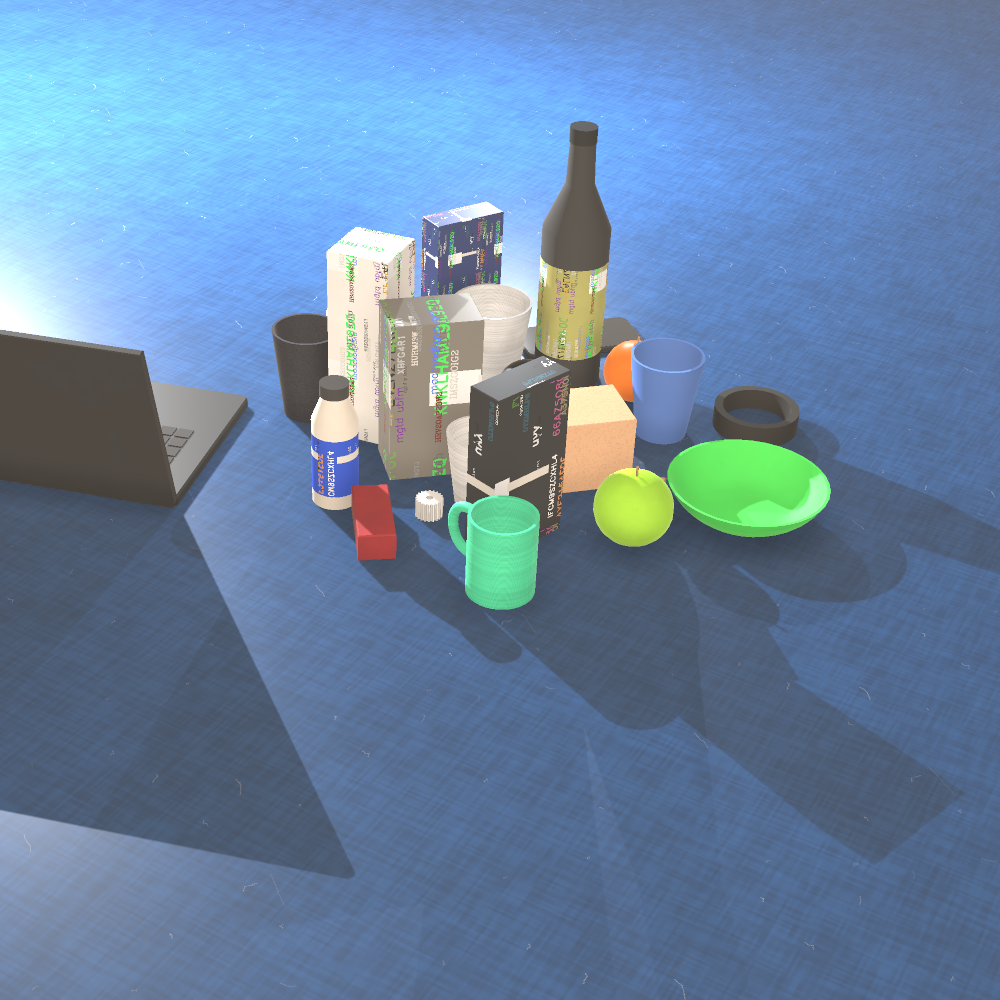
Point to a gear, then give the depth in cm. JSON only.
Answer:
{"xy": [429, 506], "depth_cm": 168.7}

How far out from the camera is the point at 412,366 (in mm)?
1691

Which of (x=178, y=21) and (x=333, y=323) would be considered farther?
(x=178, y=21)

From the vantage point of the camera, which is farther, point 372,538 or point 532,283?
point 532,283

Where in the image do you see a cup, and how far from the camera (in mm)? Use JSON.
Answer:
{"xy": [664, 387], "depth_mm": 1795}

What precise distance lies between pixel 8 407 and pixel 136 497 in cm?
15.2

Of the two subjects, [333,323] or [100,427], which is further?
[333,323]

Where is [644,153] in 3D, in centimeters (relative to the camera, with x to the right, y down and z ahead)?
(21.8, -52.2, 255.7)

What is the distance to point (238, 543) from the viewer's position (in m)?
1.65

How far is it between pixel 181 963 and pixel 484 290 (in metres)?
0.94

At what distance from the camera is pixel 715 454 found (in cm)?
177.6

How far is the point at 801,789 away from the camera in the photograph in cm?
139.1

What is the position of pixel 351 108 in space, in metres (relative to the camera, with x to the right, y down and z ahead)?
(-0.233, -0.614, 2.664)

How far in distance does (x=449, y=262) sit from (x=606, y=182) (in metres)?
0.62

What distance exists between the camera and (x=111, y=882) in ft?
4.18

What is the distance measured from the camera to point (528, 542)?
1550 mm

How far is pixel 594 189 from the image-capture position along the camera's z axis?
1.83 meters

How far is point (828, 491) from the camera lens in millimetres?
1704

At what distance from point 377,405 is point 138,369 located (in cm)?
31.0
